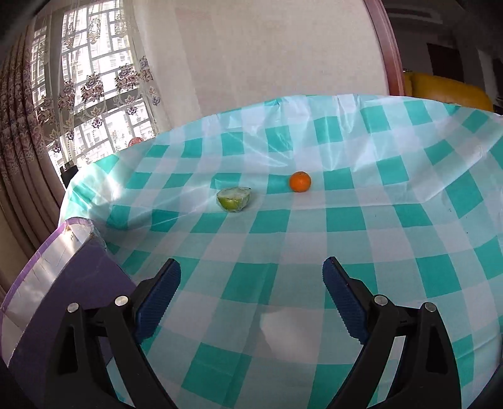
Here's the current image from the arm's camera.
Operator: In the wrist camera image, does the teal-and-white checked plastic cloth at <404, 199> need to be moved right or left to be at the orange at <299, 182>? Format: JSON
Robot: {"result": "left"}
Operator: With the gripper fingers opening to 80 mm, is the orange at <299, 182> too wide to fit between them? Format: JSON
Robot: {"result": false}
